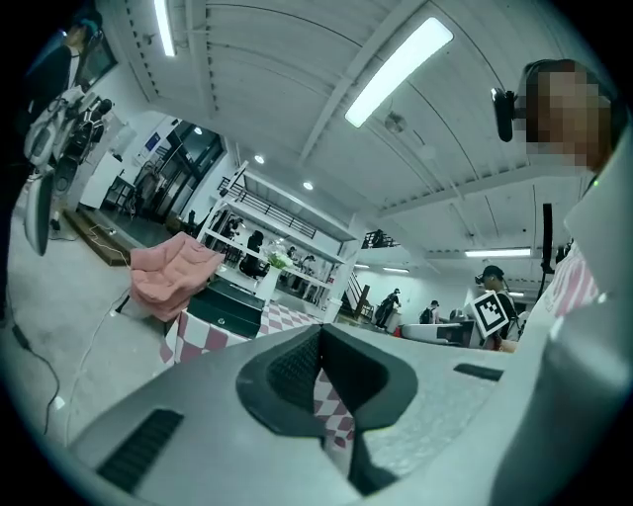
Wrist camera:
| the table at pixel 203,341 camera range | 0.36 meters |
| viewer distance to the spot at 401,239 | 3.36 meters |
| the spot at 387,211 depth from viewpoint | 2.85 meters |
